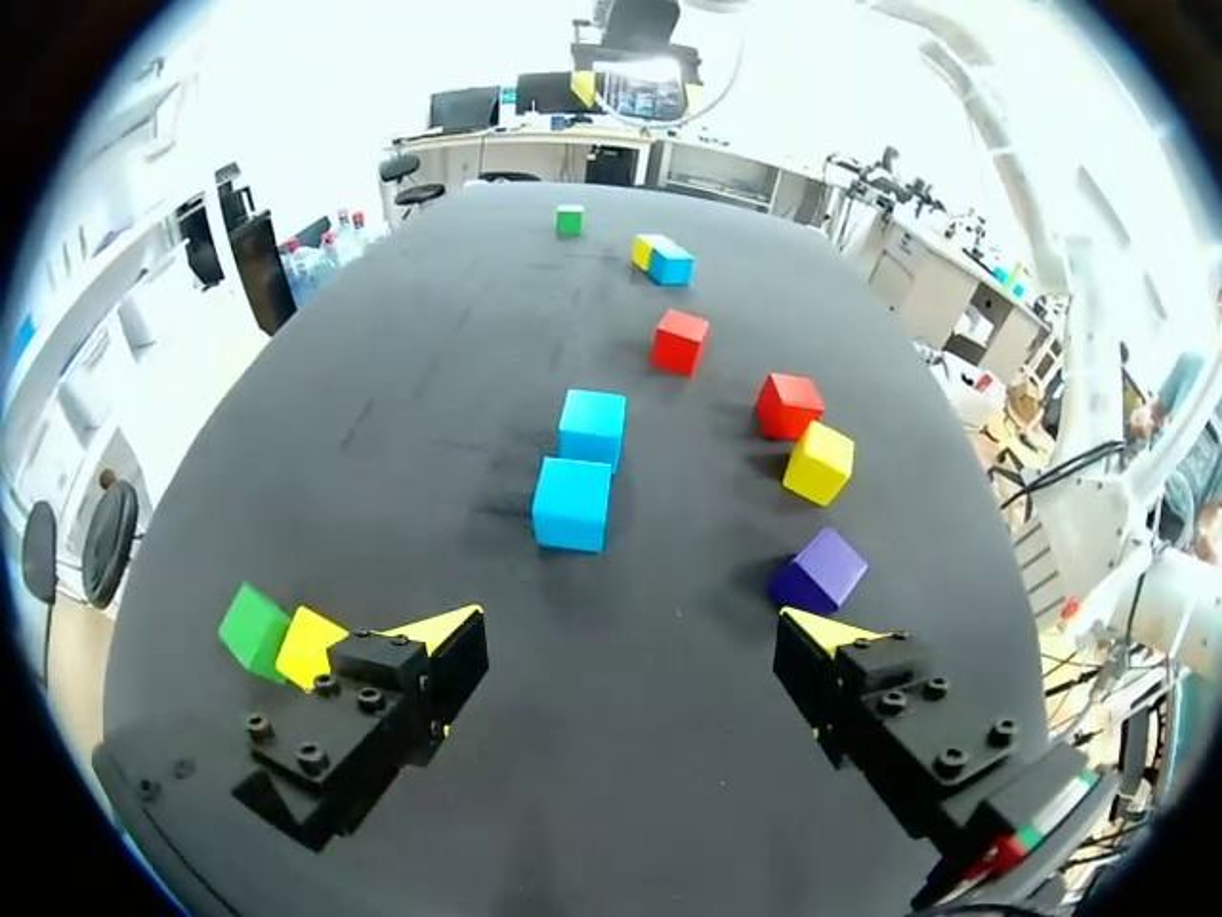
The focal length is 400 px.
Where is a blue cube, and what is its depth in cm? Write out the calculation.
Position in the image: (575, 488)
Endpoints: (565, 549), (575, 462)
Span in the image = sqrt((575 - 565)^2 + (549 - 462)^2) = 88 px
True span: about 3.9 cm
Depth = focal length * true span / span in the image = 400 * 3.9 / 88 = 17.7 cm
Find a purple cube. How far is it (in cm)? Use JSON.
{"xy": [816, 581], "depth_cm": 15.3}
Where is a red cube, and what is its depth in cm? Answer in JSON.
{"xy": [787, 405], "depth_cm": 22.2}
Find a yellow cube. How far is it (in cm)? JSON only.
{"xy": [821, 459], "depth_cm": 19.6}
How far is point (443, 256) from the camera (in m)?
0.36
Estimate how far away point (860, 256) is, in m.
1.79
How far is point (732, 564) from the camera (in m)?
0.19
